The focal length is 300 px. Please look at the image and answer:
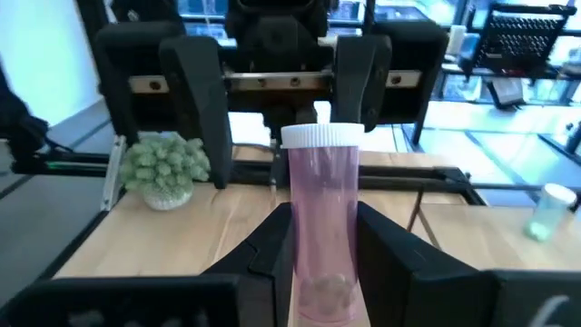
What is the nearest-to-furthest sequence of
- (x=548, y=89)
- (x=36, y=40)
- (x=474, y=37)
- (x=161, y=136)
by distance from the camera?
(x=161, y=136) < (x=474, y=37) < (x=36, y=40) < (x=548, y=89)

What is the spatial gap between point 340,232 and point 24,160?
32.41 inches

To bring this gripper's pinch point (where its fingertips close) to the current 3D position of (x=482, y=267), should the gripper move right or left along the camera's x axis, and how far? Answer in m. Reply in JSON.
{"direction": "right", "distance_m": 0.178}

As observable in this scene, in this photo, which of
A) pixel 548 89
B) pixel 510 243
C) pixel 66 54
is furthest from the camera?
pixel 548 89

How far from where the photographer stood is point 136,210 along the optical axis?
56.7 centimetres

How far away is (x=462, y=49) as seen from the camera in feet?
7.546

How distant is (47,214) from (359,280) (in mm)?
2243

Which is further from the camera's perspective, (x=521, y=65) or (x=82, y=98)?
(x=82, y=98)

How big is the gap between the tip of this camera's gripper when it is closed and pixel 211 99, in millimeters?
73

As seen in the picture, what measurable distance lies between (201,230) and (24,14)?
3027 millimetres

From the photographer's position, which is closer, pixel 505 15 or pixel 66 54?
pixel 505 15

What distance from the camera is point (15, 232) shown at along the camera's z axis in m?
1.606

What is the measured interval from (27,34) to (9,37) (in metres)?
0.149

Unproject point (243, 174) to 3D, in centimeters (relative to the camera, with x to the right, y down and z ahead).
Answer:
(-11.5, 2.5, 65.1)

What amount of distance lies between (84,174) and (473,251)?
0.754 meters

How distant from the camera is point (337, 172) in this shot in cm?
9.5

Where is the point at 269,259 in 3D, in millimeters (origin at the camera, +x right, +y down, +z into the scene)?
(-6, 21, 65)

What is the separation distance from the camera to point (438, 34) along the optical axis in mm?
166

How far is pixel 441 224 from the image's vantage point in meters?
0.348

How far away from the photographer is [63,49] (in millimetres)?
2713

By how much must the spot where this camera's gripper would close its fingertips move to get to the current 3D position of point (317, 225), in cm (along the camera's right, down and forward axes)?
(-0.4, 0.2, -1.4)

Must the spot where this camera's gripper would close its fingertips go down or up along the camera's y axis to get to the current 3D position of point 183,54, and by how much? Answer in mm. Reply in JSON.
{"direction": "up", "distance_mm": 70}

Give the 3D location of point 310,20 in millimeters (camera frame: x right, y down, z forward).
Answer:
(9, -85, 173)

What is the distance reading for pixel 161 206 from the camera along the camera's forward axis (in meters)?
0.551

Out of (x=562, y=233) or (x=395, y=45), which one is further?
(x=562, y=233)

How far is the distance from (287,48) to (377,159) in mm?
644

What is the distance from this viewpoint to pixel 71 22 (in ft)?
9.047
